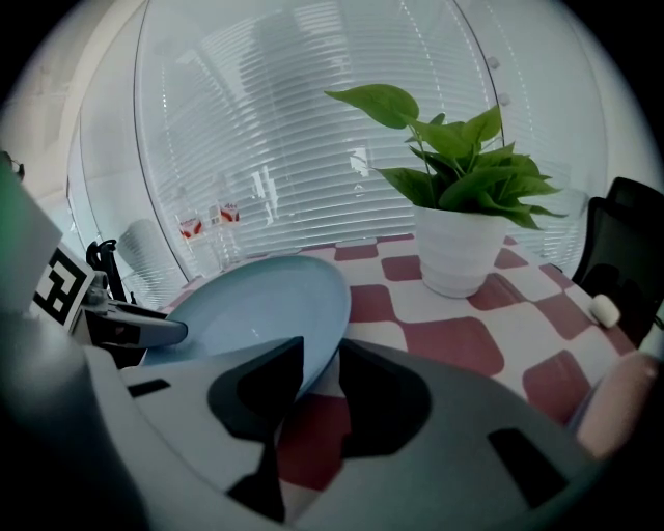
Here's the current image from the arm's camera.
Compared with pixel (211, 311), pixel (411, 263) is farther from the lens by four centimetres.
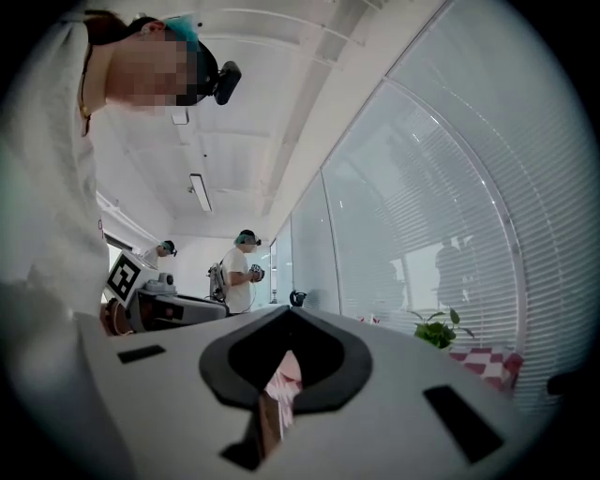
Compared with pixel (200, 290), pixel (246, 217) is farther from the lens by one hundred seven centimetres.
